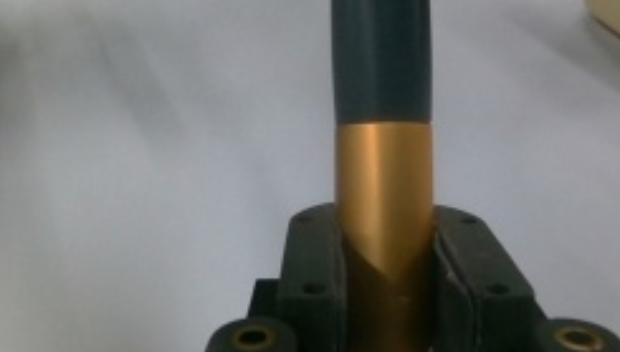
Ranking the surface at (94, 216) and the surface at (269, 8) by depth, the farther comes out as the surface at (269, 8).
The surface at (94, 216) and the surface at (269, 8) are 7 in apart.
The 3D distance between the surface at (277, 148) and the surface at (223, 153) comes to 1 in.
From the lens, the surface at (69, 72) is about 14 in away.
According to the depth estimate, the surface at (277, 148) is 11 in from the camera.
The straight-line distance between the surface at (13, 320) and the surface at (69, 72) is 7 in.
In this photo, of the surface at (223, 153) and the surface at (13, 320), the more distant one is the surface at (223, 153).
